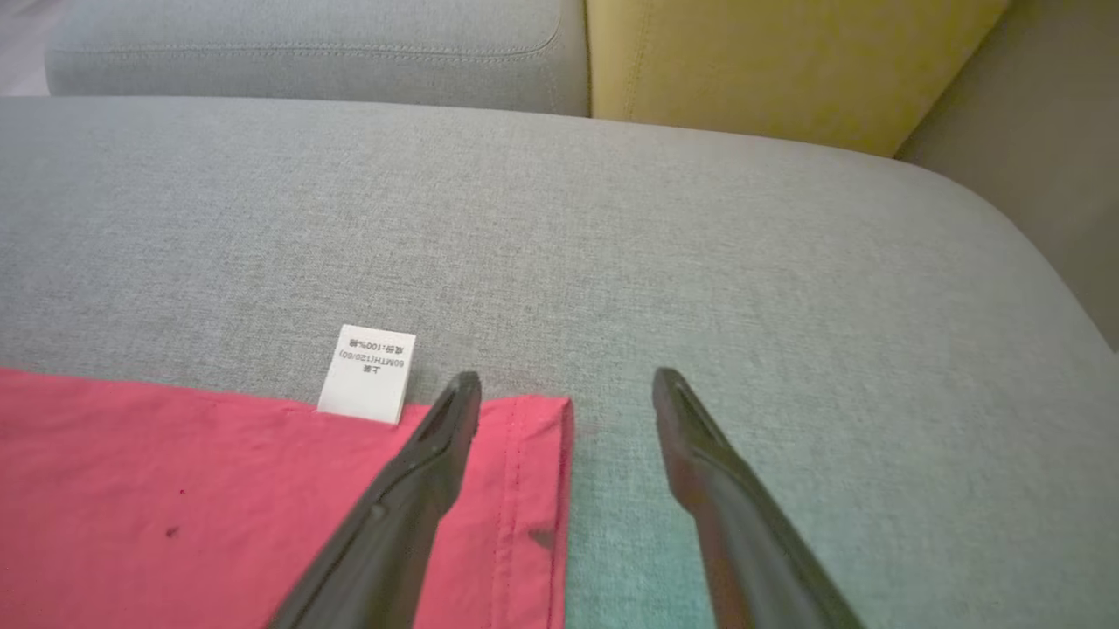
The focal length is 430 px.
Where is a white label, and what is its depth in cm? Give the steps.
Pixel: (368, 373)
Edges: (358, 417), (375, 329)
Span in pixels = sqrt((375 - 358)^2 + (417 - 329)^2) = 90 px
Actual span: about 3.2 cm
Depth = focal length * actual span / span in pixels = 430 * 3.2 / 90 = 15.3 cm
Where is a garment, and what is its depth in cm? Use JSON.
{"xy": [219, 489], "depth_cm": 13.2}
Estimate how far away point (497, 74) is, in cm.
40.6
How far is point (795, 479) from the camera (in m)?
0.153
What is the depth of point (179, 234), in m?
0.191
